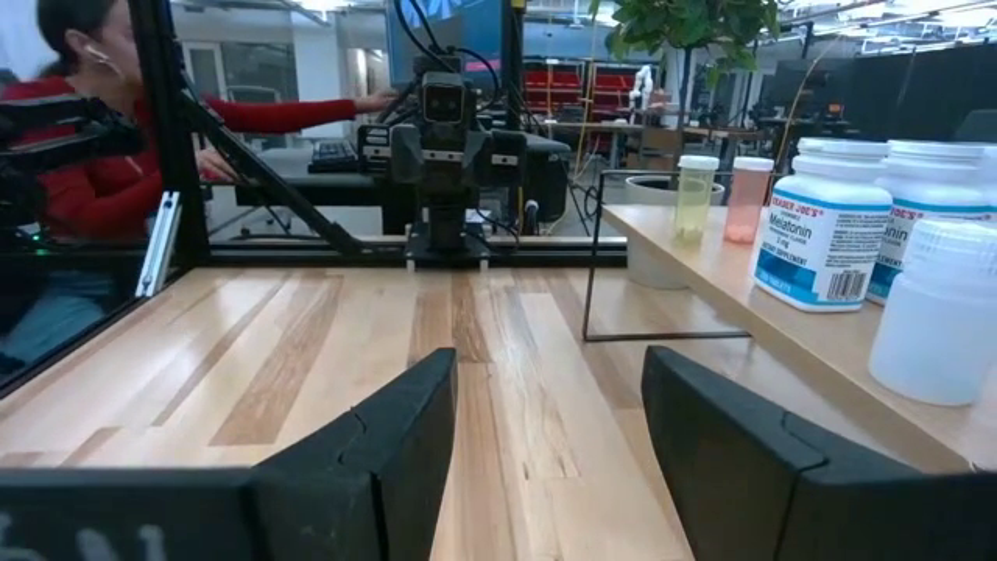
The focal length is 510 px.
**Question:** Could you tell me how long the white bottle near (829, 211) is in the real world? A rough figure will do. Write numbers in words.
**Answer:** Eight centimetres.

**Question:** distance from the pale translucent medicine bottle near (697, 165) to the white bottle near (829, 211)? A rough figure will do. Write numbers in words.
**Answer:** Thirteen centimetres.

